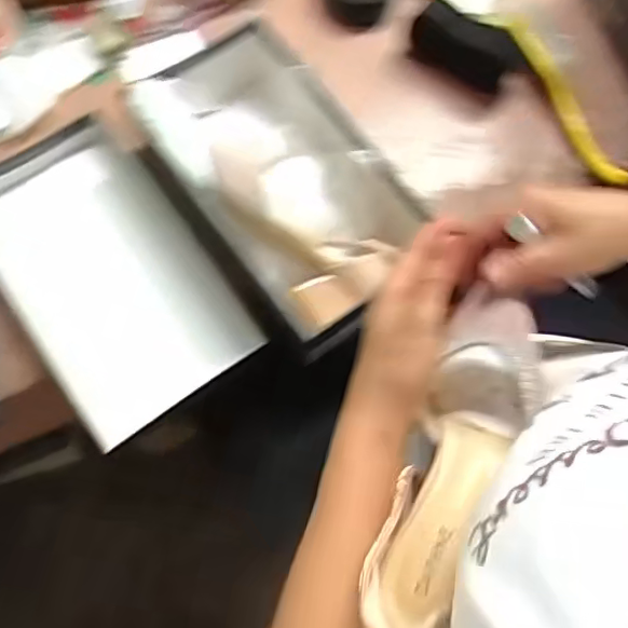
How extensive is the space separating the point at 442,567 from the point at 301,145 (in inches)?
16.36

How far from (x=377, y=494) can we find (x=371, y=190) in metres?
0.342

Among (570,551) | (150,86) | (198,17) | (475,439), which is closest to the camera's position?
(570,551)

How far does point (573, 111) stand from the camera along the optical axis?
68.0cm

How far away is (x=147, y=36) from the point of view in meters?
0.680

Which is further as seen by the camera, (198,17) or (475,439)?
(198,17)

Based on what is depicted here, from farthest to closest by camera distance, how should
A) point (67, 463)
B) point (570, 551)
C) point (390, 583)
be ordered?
1. point (67, 463)
2. point (390, 583)
3. point (570, 551)

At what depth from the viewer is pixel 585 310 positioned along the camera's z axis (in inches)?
21.94

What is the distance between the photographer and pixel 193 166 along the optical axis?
0.538 metres

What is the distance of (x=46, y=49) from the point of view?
0.624 meters

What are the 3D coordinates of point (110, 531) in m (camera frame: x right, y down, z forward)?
(-0.312, 0.332, 0.953)

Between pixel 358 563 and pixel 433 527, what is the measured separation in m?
0.051

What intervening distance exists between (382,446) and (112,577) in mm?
758

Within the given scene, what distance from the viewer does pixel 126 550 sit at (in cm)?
96.5

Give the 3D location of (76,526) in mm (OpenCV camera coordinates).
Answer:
(-359, 319, 936)

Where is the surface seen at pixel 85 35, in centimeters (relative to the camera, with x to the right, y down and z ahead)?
(-24.8, -30.3, 65.8)

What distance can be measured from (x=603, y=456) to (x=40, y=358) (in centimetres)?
46.5

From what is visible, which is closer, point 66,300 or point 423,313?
point 423,313

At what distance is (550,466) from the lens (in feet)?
0.998

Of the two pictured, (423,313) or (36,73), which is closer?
(423,313)

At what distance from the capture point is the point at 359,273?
0.553 m

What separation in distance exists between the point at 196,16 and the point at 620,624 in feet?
2.292

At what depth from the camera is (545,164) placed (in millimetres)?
659
